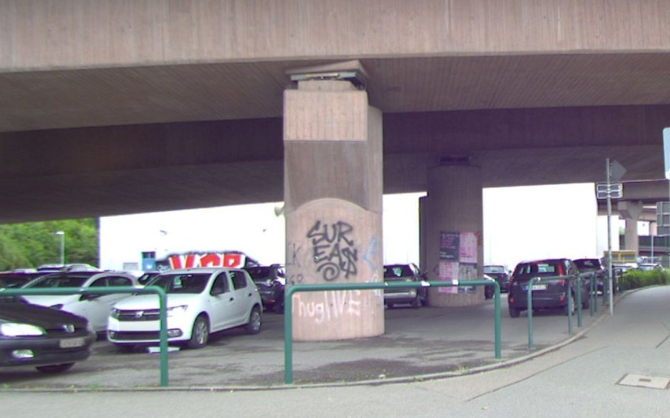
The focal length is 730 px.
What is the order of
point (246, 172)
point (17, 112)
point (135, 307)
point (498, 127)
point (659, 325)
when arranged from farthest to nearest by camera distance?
point (246, 172)
point (498, 127)
point (17, 112)
point (135, 307)
point (659, 325)

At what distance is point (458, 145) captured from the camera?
957 inches

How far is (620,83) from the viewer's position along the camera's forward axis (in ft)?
51.0

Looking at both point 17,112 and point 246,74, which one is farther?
point 17,112

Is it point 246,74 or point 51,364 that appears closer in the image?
point 51,364

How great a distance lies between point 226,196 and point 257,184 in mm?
3240

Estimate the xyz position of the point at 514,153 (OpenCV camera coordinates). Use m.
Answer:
(6.42, -1.96, 25.38)

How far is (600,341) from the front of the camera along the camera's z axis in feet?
35.8

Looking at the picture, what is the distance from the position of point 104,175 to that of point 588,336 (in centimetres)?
1920

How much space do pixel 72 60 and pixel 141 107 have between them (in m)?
2.67

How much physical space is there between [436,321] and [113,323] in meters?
7.18

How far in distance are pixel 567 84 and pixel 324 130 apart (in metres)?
5.81

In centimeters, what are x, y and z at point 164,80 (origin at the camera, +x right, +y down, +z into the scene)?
(-312, -233, 1465)

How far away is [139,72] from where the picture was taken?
46.8 ft

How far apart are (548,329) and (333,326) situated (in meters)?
4.17

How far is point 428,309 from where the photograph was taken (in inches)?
896

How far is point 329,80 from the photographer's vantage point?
13584 mm

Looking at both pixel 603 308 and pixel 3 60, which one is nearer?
pixel 3 60

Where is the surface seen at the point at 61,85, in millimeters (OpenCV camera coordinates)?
(-5017, -2213, 14941)

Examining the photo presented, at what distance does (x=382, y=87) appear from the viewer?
15.3 metres

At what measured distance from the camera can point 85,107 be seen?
16.5 metres

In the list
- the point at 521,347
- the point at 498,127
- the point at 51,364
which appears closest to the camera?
the point at 51,364

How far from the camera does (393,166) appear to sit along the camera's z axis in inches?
1066
